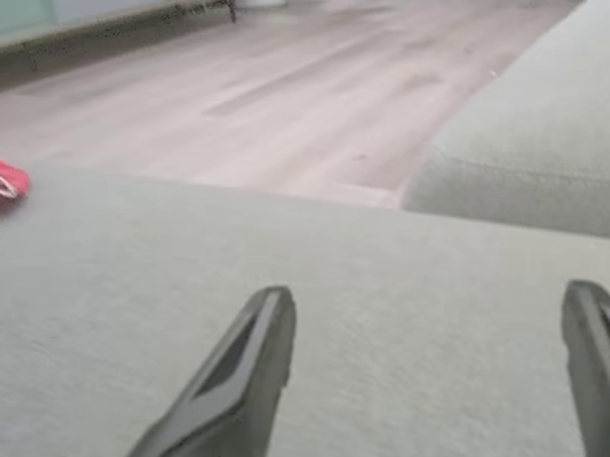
Prompt: what depth is point (161, 283) at
Response: 12.9in

Prompt: Which is at a greater distance from the camera, point (240, 18) or point (413, 107)?
Response: point (240, 18)

Prompt: How far does point (373, 401) lie from the point of view of this shot?
Response: 9.0in

Prompt: Tell me: point (151, 208) or point (506, 163), which is nearer the camera?
Response: point (151, 208)

Prompt: Find out if point (547, 77) is farther than 60in from the camera
Response: no

